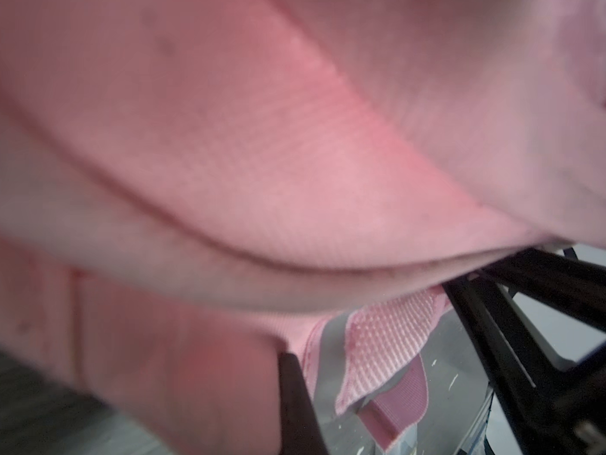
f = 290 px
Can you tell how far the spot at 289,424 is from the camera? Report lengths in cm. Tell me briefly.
The depth of the spot at 289,424 is 6.8 cm.

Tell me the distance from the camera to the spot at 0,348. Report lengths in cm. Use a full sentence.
The distance between the camera and the spot at 0,348 comes out to 6.0 cm.

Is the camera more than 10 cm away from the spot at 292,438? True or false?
False

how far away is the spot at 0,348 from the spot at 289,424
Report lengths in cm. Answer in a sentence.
The distance of the spot at 289,424 from the spot at 0,348 is about 6.8 cm.

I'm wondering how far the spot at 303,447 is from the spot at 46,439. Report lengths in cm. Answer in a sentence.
The spot at 303,447 lies at a distance from the spot at 46,439 of about 6.6 cm.

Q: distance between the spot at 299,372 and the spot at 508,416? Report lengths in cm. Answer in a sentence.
The distance of the spot at 299,372 from the spot at 508,416 is about 7.1 cm.

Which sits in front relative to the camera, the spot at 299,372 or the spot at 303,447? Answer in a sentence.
Comparing the spot at 299,372 and the spot at 303,447, the smaller distance from the camera belongs to the spot at 303,447.

